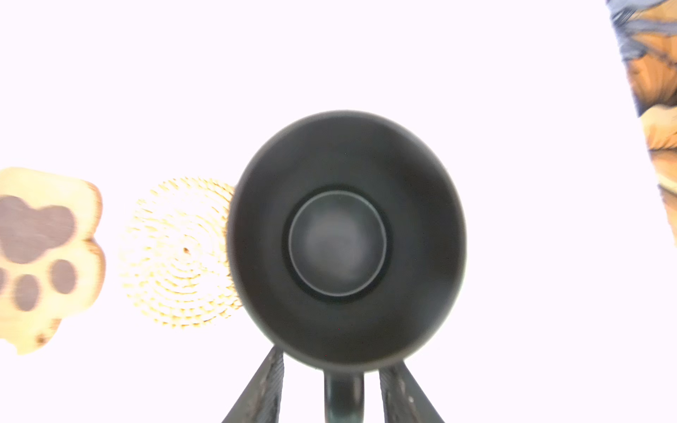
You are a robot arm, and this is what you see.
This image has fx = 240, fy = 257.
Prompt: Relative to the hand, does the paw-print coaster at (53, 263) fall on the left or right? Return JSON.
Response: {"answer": "left"}

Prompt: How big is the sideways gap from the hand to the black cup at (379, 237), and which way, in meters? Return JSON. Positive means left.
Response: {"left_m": -0.035}

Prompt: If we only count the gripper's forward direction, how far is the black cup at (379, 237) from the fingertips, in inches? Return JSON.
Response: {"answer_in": 3.2}

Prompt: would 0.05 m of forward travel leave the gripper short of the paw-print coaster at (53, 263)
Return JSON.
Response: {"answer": true}

